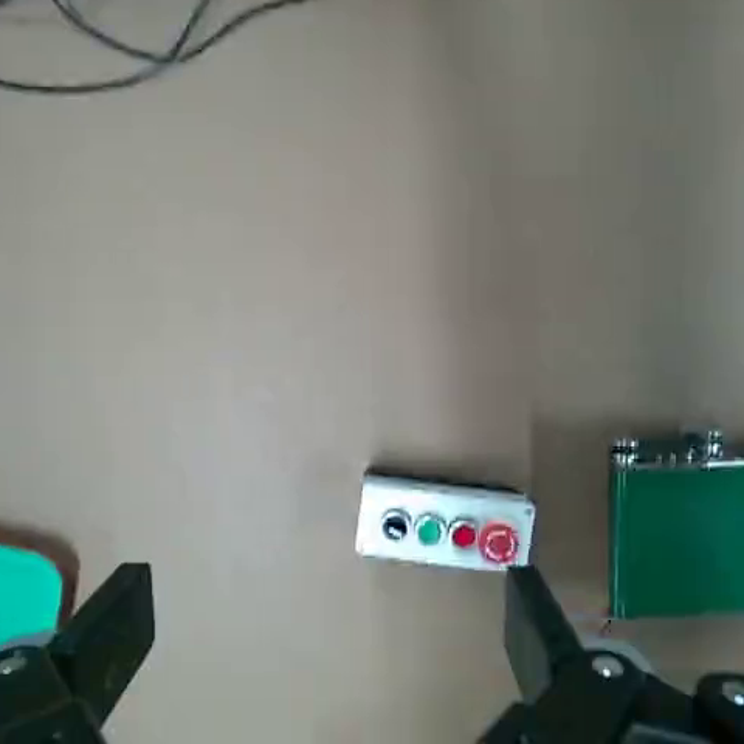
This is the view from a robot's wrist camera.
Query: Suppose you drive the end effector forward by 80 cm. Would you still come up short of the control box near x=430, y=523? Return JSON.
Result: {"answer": false}
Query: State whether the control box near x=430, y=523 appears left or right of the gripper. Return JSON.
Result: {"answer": "right"}
